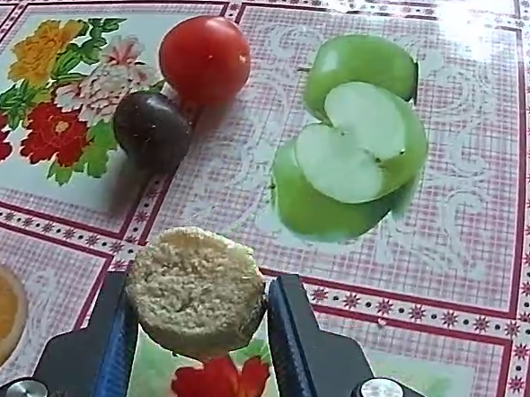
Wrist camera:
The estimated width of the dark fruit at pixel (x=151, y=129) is 1.1 inches.
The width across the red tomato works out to 1.2 inches.
